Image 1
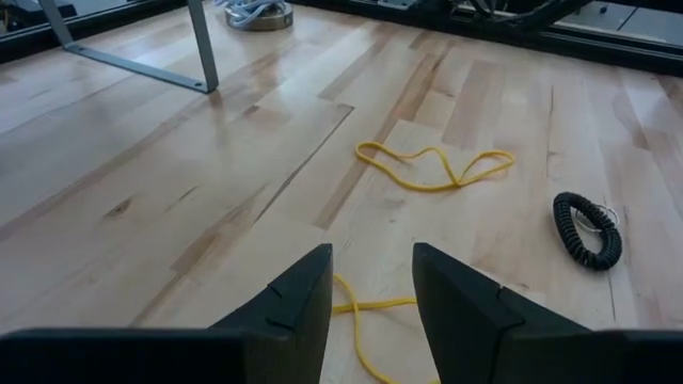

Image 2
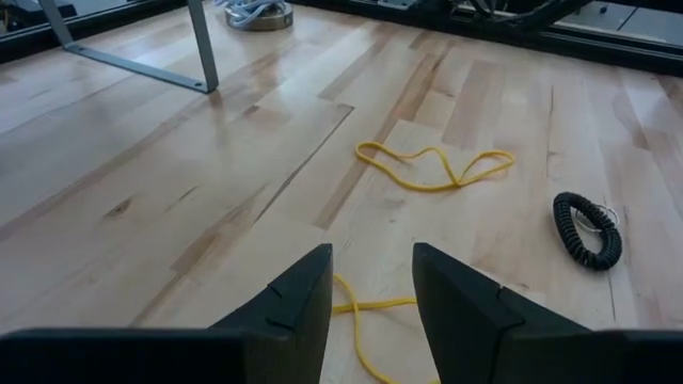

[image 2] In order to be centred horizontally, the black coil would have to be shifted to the left.
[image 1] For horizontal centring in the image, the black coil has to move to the left.
